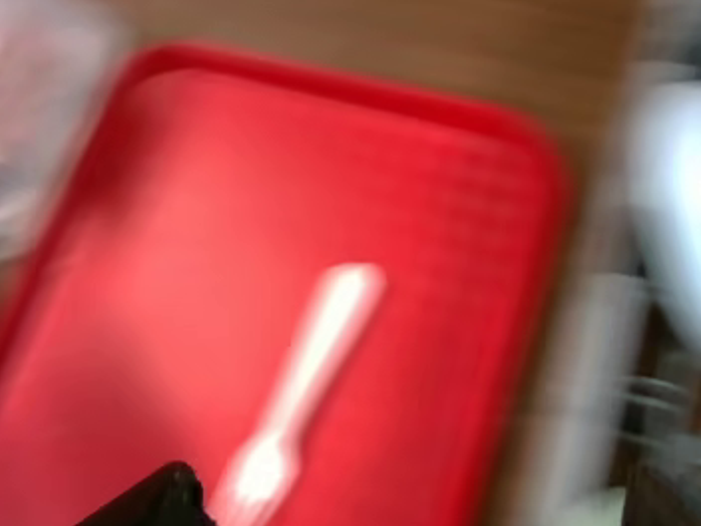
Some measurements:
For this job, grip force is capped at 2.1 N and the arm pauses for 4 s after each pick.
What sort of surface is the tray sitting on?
It sits on a brown surface that looks like wood.
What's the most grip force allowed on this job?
Grip force is capped at 2.1 N.
If I'm looking through this camera, how far away is the red tray located at <98, 339>? I need it in centimetres. Answer in JSON.
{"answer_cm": 40.0}
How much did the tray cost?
Can't tell from the photo.
Depth check: which is nearer the camera, pixel <132, 435> or pixel <8, 202>? Answer in JSON.
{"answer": "pixel <132, 435>"}
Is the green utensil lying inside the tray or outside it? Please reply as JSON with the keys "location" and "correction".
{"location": "inside the tray", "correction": "The utensil is white, not green."}
